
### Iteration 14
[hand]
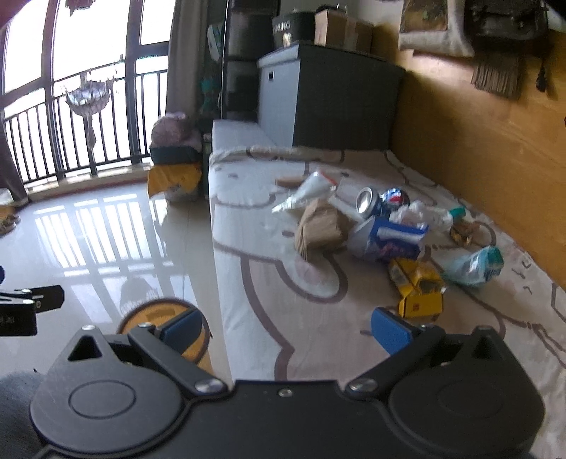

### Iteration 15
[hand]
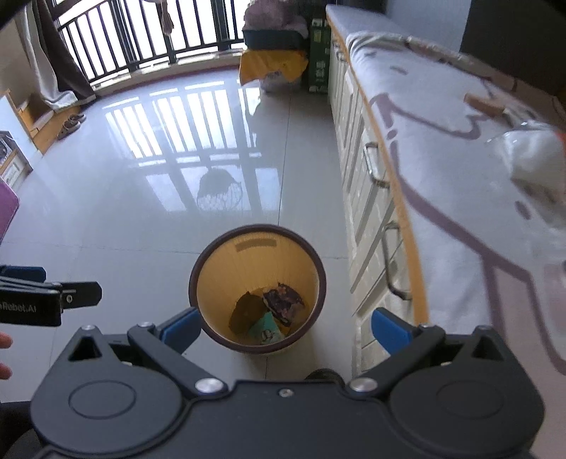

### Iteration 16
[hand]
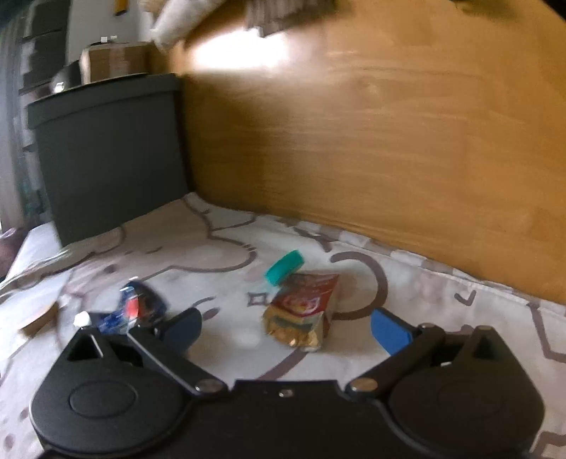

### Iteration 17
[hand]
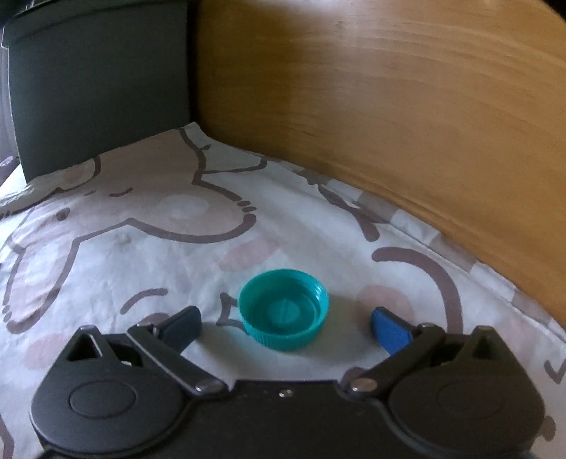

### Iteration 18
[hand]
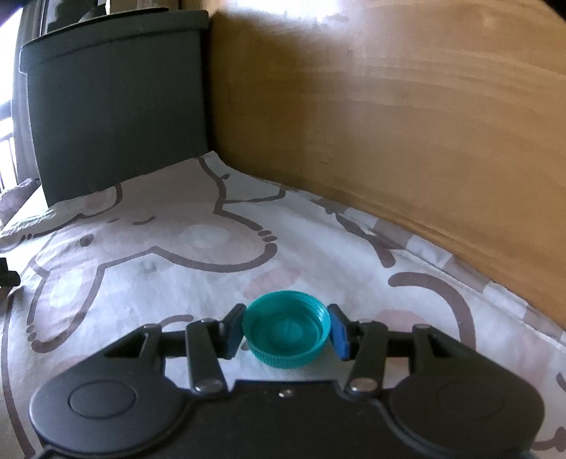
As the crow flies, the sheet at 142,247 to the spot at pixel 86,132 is 281 mm.
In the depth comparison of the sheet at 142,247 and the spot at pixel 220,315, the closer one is the spot at pixel 220,315.
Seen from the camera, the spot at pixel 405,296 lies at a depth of 175 mm.
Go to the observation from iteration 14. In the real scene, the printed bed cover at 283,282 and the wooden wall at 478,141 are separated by 597 mm, point to point.
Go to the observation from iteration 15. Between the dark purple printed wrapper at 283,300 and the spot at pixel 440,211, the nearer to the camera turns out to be the spot at pixel 440,211.
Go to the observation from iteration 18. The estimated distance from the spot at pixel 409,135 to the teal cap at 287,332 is 178 mm.
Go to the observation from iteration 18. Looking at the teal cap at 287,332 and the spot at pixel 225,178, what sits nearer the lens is the teal cap at 287,332.
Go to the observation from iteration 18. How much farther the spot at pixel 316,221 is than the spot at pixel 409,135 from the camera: 78 mm.
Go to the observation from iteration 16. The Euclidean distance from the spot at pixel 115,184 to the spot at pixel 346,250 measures 489 mm.
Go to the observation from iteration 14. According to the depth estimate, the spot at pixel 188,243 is 1281 mm from the camera.
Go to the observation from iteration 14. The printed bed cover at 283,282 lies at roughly 326 mm from the camera.
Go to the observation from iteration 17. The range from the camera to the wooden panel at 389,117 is 187 mm.
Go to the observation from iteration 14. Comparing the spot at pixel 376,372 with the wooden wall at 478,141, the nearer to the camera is the spot at pixel 376,372.
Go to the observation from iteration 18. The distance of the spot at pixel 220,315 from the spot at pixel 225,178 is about 291 mm.
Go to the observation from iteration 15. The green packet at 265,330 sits 595 mm from the camera.
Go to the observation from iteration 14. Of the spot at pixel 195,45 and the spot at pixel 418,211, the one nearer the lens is the spot at pixel 418,211.
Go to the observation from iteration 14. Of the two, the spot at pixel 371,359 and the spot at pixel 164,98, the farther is the spot at pixel 164,98.
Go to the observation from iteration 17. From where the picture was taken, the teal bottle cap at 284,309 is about 154 mm away.
